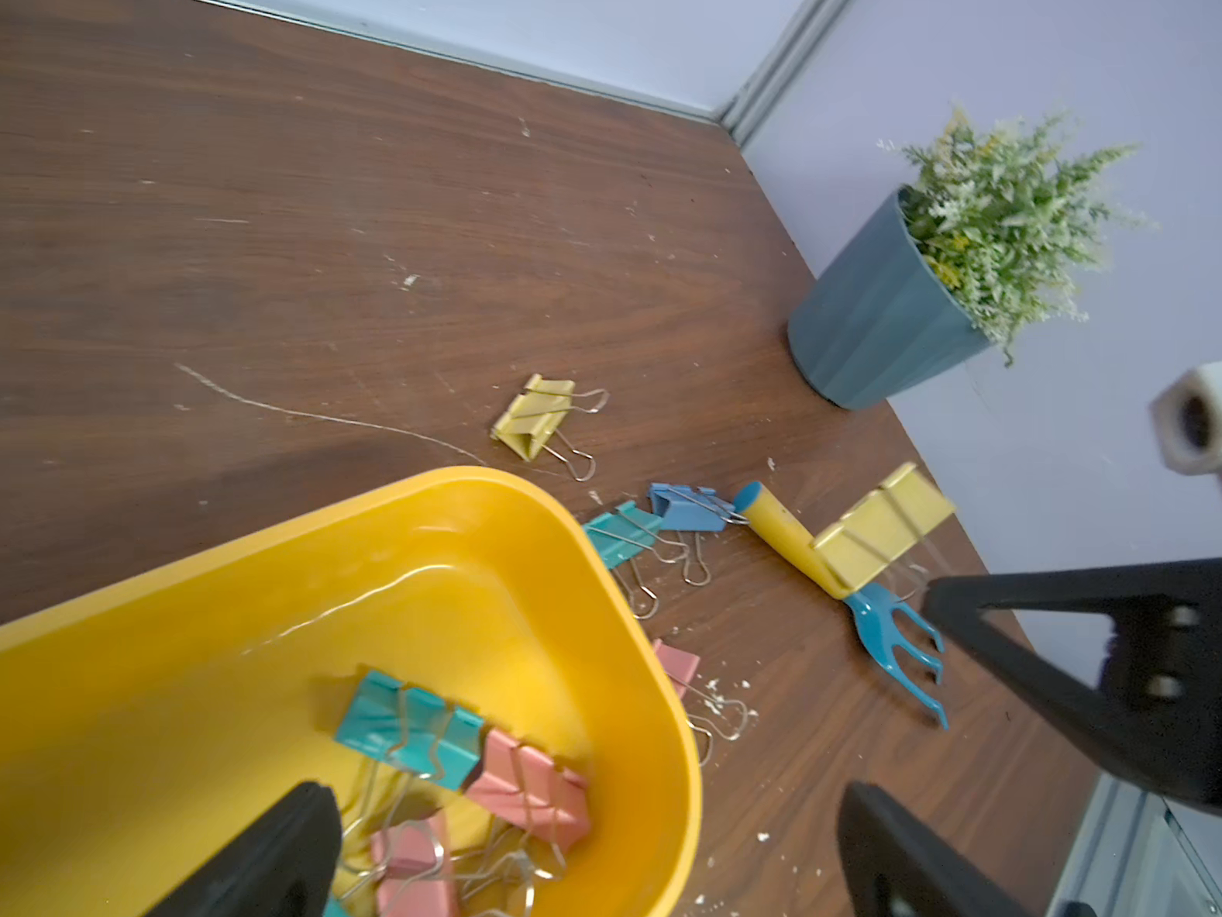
the teal clip seen at (402, 726) tip-to-tip length: 2.1 in
the teal clip seen at (402, 726) depth: 7.7 in
the pink clip seen at (681, 662) depth value: 10.7 in
